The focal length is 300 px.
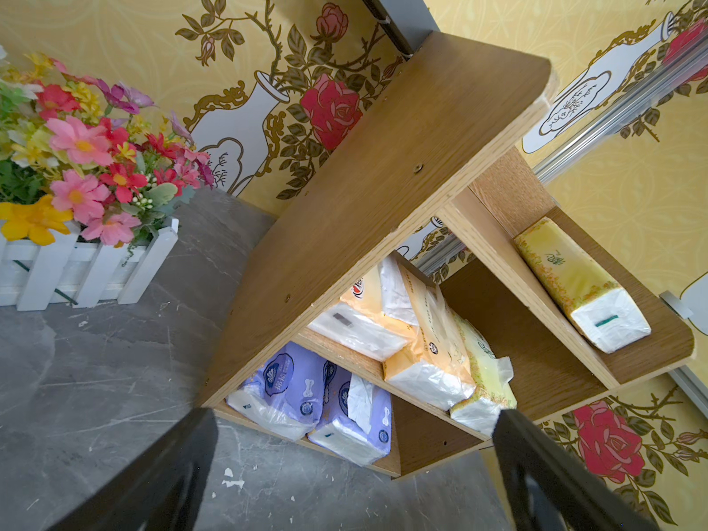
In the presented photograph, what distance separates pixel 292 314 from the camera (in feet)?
0.793

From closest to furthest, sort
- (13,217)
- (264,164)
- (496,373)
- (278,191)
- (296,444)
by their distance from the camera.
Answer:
1. (13,217)
2. (496,373)
3. (296,444)
4. (264,164)
5. (278,191)

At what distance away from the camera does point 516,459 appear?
86 millimetres

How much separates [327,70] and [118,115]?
1.144ft

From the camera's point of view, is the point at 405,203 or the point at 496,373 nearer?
the point at 405,203

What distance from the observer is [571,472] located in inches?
2.72

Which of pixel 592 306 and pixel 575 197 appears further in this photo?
pixel 575 197

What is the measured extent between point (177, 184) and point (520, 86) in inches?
10.88

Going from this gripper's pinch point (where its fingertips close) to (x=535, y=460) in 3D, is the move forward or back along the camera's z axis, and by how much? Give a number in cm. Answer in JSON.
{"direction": "back", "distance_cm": 1.9}

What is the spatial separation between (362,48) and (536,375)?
519 millimetres

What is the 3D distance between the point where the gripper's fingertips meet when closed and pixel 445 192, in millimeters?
127

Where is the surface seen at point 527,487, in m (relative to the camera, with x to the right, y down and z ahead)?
(0.047, 0.057, 0.083)

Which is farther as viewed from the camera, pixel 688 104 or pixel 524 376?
pixel 688 104

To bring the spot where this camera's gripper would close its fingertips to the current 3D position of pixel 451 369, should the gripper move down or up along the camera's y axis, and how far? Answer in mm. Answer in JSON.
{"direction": "down", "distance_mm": 46}

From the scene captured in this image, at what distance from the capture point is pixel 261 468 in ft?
1.094

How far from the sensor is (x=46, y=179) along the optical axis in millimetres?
189

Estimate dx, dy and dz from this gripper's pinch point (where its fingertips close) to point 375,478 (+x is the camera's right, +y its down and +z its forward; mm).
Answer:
(31, 239, 340)

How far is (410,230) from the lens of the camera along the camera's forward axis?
0.606 ft

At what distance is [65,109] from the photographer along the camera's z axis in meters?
0.198

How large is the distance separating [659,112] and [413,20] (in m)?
0.745

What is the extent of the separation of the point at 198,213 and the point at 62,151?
0.317m

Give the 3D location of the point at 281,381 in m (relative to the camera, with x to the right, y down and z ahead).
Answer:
(-0.080, 0.118, 0.327)

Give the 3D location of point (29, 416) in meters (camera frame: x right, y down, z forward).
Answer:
(-0.254, 0.110, 0.231)

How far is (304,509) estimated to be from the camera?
34.1 cm

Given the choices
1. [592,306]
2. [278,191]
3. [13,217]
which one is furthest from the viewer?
[278,191]

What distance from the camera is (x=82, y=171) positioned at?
0.193m

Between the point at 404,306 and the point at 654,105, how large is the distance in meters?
0.877
